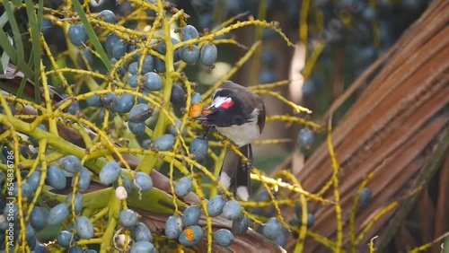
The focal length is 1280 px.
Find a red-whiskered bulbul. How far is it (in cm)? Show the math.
Position in the image: (237, 129)
Edges: (233, 82), (242, 199)
Size in pixels = √((242 − 233)² + (199 − 82)²) = 117 px
True size ≈ 14.5 cm
Depth = focal length × true size / size in pixels = 1280 × 14.5 / 117 = 158.6 cm
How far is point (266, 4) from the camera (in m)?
2.190
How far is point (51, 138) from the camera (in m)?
1.261
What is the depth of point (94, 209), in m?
1.331
